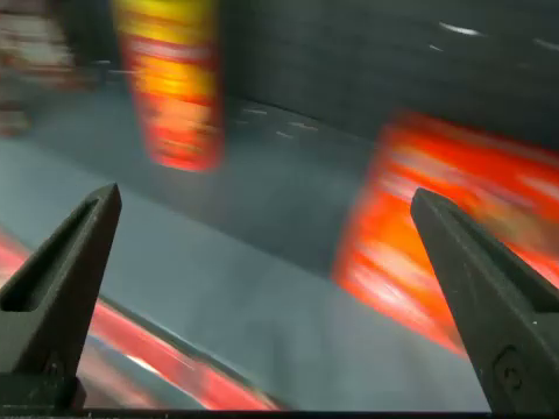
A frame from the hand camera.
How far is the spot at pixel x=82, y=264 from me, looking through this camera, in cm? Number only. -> 8.6
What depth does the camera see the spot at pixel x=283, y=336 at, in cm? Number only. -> 33.6
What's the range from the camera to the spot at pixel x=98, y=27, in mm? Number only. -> 502
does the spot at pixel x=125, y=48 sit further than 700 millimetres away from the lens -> no
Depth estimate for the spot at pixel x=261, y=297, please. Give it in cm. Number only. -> 35.9
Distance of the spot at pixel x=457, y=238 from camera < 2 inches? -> no
